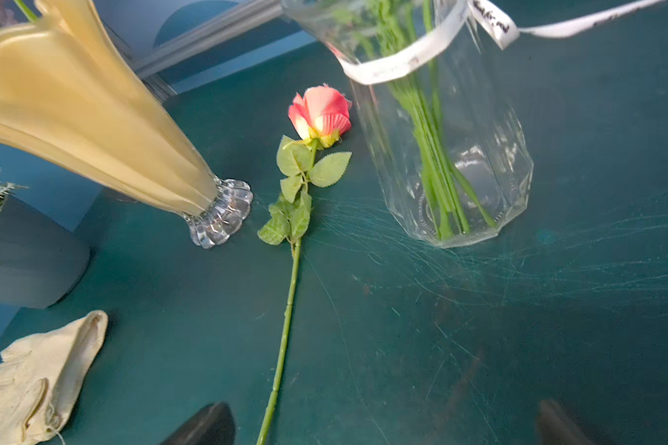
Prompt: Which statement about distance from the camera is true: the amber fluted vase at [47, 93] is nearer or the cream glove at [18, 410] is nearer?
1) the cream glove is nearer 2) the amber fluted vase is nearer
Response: 2

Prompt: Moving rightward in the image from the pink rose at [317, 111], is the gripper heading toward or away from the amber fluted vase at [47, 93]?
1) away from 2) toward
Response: 1

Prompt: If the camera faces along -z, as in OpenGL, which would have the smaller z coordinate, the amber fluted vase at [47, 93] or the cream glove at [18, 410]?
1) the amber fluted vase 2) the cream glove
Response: 2

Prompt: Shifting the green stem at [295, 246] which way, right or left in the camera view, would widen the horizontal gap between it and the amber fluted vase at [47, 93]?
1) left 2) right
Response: 2

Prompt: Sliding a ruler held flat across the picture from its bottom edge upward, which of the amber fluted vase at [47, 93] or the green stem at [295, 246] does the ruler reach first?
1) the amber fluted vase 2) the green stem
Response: 2

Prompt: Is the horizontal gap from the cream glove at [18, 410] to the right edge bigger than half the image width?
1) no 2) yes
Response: 2

